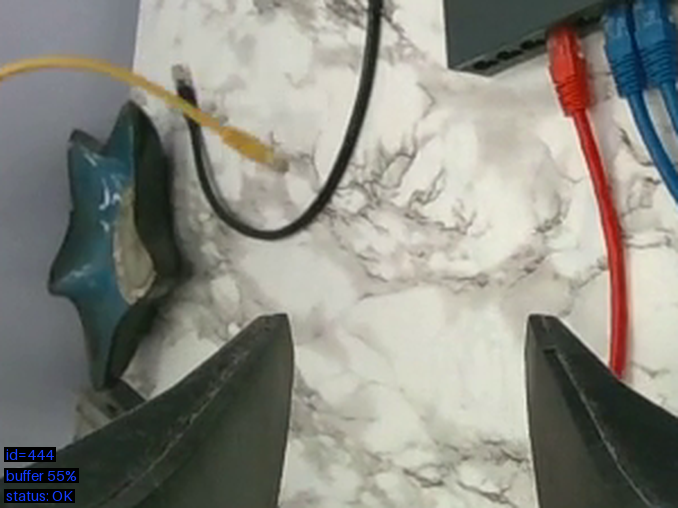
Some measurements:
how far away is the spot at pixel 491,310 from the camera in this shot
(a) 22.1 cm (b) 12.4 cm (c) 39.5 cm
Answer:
c
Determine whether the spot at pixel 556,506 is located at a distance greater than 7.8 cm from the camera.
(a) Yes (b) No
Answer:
a
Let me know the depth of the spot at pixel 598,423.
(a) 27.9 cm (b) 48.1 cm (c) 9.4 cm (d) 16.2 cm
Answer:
c
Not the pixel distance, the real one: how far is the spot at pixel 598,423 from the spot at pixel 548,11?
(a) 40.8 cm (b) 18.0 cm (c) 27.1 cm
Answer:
c
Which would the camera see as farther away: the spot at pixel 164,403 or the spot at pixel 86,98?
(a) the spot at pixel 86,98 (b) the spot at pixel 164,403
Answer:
a
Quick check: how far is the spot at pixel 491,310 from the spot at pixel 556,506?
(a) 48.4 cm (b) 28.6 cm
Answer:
b
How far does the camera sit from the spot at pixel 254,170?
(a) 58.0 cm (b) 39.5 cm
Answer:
a
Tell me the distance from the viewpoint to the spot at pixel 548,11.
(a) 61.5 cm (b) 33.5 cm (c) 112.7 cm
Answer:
b
